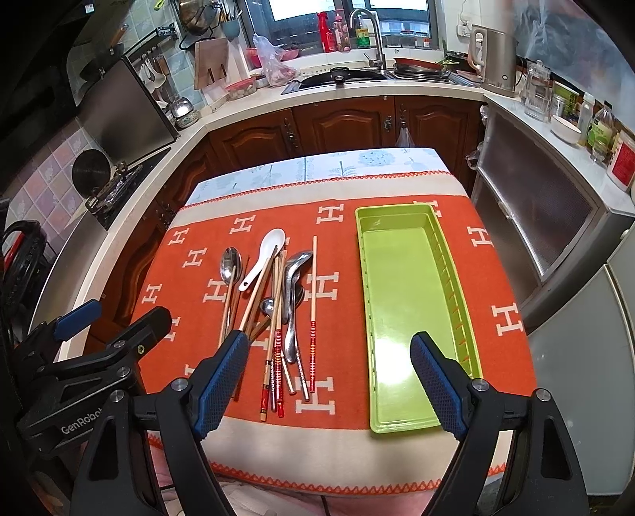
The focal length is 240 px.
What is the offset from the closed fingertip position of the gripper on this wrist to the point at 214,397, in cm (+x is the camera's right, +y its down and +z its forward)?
(-4.3, 1.0, -5.5)

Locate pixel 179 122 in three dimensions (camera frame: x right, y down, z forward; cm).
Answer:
(-64.8, -65.2, 76.7)

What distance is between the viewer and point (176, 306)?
0.364 m

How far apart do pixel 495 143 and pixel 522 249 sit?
15.39 inches

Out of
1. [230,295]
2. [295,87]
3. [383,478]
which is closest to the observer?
[383,478]

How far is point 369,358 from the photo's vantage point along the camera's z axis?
0.756ft

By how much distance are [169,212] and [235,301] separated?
48.3cm

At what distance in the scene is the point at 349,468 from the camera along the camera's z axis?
20.0cm

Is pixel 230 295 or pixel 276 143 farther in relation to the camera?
pixel 276 143

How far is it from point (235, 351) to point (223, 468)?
0.252m

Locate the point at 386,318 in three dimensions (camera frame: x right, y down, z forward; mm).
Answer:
(74, 58, 295)

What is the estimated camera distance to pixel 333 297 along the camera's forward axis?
1.074ft

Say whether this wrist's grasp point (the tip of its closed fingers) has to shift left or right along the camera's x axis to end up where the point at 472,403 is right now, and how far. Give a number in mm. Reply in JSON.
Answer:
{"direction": "right", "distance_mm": 51}

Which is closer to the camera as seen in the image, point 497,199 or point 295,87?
point 497,199

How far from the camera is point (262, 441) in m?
0.229

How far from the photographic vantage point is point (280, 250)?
0.380 meters

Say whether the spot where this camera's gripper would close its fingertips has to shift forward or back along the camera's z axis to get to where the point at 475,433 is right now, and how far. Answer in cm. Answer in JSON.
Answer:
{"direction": "back", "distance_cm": 7.7}

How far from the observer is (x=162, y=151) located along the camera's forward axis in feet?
2.166

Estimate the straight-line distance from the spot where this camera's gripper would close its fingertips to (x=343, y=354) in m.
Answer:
0.165

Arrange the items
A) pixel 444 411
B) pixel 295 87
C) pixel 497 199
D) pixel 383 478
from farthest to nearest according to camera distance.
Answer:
pixel 295 87
pixel 497 199
pixel 383 478
pixel 444 411

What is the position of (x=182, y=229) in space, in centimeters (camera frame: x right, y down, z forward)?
(-33.7, -9.9, 48.7)

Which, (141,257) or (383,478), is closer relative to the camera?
(383,478)

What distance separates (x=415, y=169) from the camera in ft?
1.564

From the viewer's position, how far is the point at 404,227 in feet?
1.217

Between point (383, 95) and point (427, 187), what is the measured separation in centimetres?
49.8

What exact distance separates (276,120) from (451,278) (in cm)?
80.7

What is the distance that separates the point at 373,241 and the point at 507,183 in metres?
0.652
